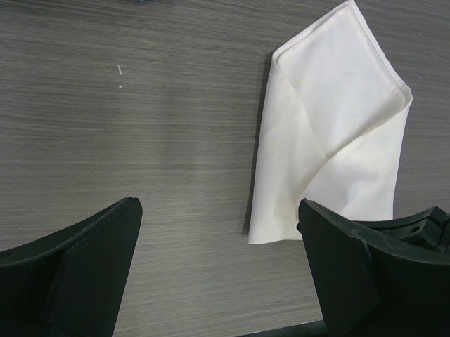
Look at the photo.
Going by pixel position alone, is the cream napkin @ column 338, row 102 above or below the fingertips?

above

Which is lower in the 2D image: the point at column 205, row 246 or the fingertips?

the point at column 205, row 246

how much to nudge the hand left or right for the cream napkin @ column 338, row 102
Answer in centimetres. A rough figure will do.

right: 16 centimetres

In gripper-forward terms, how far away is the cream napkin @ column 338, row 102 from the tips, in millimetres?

235 millimetres

